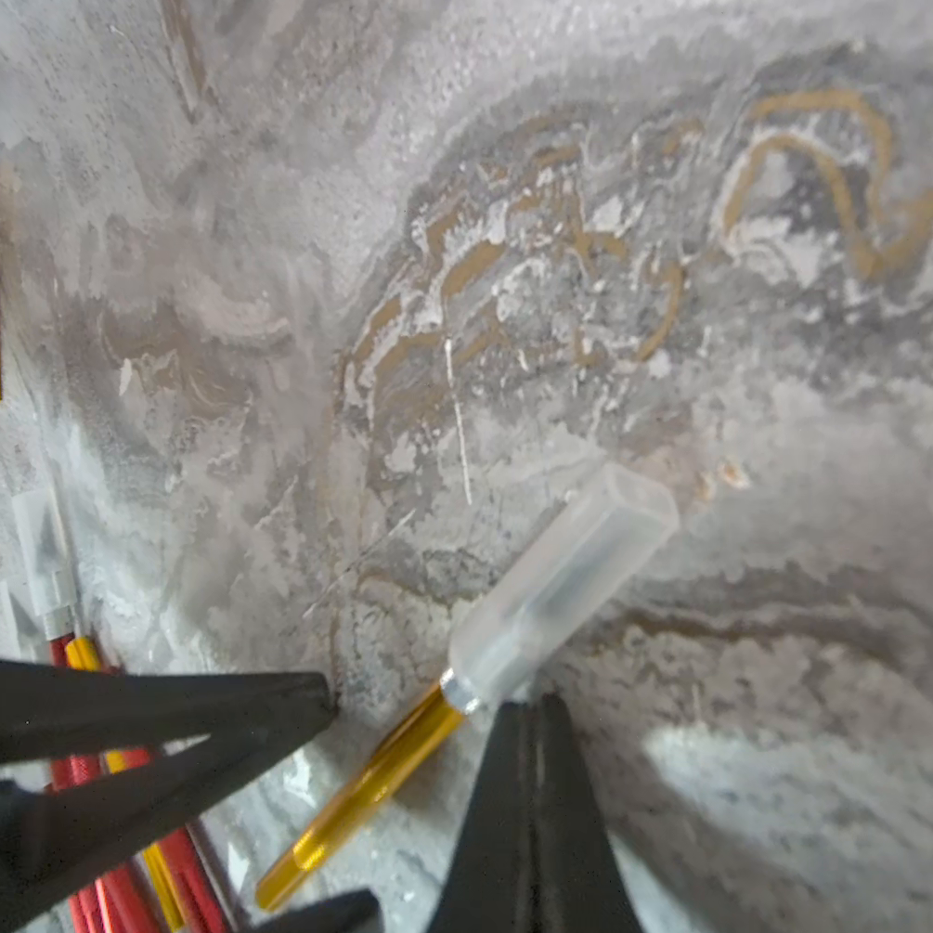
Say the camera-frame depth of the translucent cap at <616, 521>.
About 9.0 centimeters.

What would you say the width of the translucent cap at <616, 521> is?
I'd estimate 1.3 centimeters.

